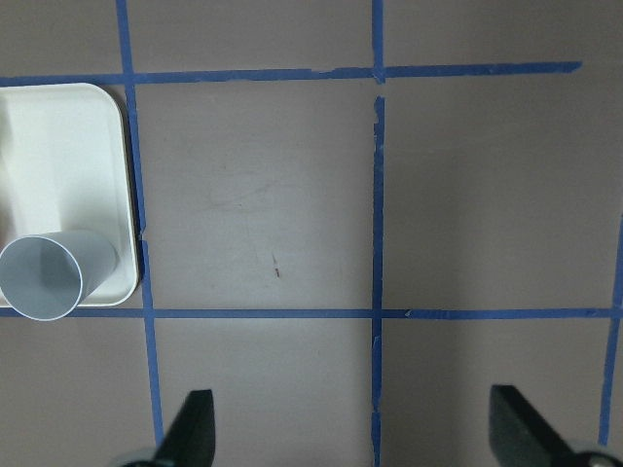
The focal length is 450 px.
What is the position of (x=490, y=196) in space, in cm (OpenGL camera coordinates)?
(17.1, 3.8, -43.9)

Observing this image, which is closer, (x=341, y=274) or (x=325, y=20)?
(x=325, y=20)

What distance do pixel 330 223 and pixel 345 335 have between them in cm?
12.0

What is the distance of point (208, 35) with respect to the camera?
423 mm

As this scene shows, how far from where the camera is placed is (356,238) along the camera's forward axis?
0.454 m

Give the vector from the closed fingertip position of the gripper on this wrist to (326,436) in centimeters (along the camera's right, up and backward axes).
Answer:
(0.1, -16.4, -33.7)

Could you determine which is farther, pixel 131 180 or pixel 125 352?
pixel 125 352

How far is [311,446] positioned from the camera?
1.641 ft

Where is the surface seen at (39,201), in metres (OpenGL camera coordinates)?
(-0.279, 0.034, -0.457)

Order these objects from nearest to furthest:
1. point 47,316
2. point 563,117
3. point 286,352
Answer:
point 47,316 → point 563,117 → point 286,352

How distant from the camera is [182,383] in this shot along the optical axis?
49.3 cm

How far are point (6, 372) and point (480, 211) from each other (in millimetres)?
538

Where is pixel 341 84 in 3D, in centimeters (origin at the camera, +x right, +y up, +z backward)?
(2.5, 14.3, -42.6)

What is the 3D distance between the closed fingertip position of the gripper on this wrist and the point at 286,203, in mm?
306

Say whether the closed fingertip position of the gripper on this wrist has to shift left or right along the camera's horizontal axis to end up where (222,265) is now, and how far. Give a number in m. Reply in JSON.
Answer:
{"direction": "left", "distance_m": 0.107}

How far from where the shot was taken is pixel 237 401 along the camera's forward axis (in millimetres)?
494

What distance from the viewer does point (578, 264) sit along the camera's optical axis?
0.449m

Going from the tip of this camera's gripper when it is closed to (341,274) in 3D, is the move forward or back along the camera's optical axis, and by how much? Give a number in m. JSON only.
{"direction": "forward", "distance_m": 0.301}

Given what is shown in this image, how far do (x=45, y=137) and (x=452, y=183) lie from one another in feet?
1.318

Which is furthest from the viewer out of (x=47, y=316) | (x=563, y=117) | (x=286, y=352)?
(x=286, y=352)

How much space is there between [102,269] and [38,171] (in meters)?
0.124

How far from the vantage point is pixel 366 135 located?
434mm

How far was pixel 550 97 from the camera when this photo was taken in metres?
0.420

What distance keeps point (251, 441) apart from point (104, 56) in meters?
0.427

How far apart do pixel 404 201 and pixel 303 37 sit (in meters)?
0.182

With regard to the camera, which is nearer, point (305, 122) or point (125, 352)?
point (305, 122)

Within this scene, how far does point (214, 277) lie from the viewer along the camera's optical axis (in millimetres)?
468
